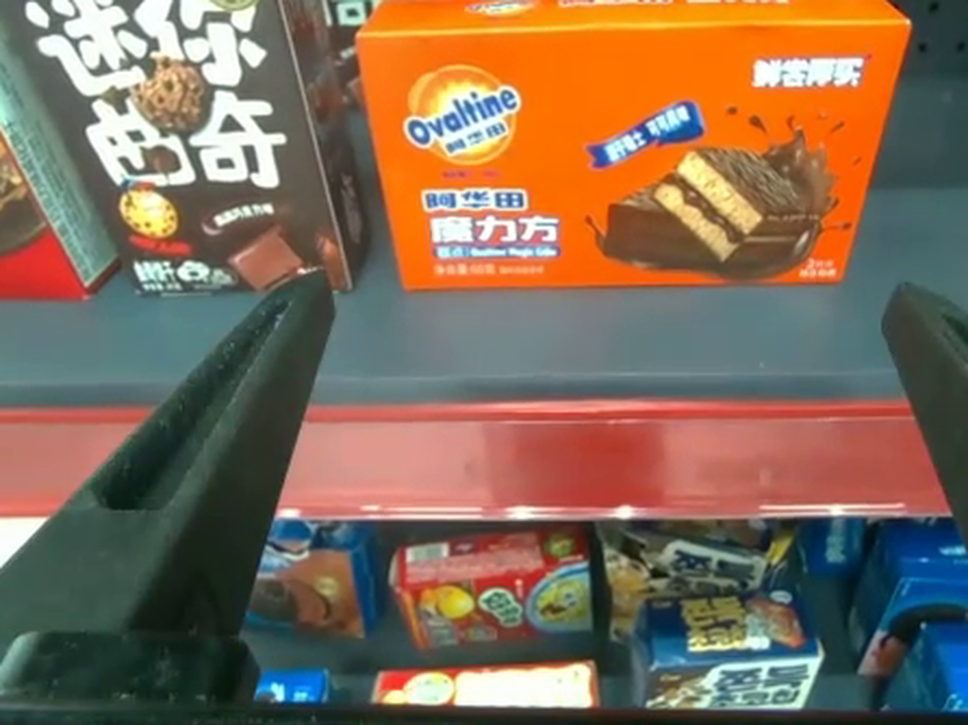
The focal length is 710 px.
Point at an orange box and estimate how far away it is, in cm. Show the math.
Location: (626, 137)
Opposite edges: (377, 147), (880, 133)
Apparent size = √((880 - 377)² + (147 - 133)²) = 503 px
Physical size ≈ 17.2 cm
Depth = focal length · physical size / apparent size = 710 · 17.2 / 503 = 24.3 cm
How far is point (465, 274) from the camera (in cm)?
28.2
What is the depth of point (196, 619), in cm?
7.8
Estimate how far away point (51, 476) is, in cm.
24.9
